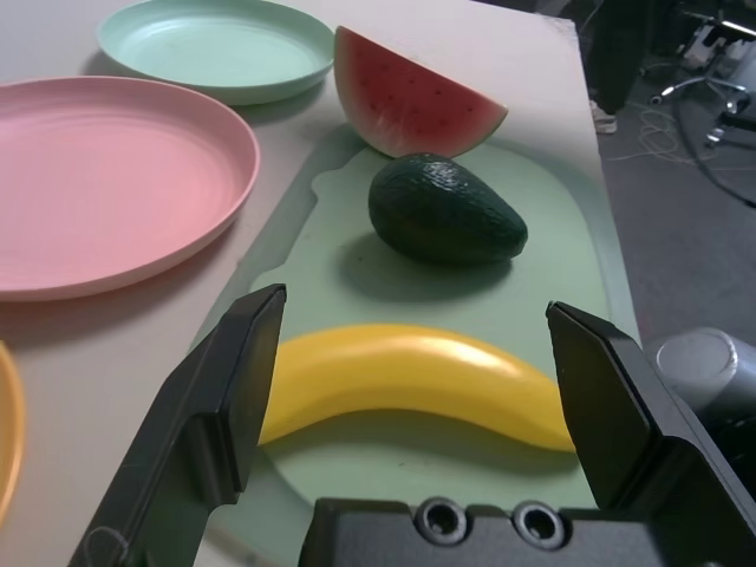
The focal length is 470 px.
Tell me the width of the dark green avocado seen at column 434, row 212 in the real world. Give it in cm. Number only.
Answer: 5.3
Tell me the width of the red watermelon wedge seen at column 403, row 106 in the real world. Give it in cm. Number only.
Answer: 6.2
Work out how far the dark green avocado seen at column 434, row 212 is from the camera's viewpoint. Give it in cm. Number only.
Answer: 23.5
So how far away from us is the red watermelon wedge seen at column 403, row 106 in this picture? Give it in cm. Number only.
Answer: 31.6
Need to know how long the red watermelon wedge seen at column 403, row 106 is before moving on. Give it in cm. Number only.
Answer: 11.7
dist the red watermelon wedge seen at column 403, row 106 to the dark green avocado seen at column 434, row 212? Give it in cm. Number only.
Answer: 11.7
